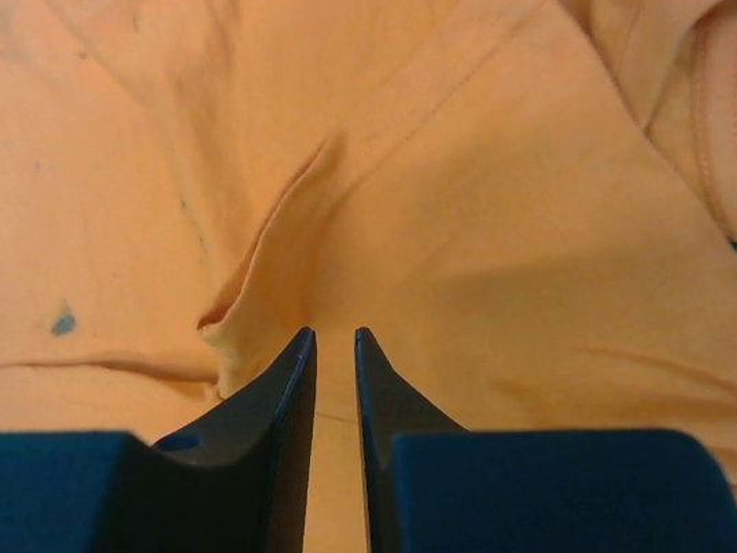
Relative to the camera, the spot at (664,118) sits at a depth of 16.1 cm.
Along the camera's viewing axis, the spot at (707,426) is 16.9 cm out.
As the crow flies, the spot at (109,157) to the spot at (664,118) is 22.7 cm.
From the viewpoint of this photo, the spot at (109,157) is 24.7 cm away.
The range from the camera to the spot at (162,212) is 23.9 cm.
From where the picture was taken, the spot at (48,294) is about 27.7 cm away.
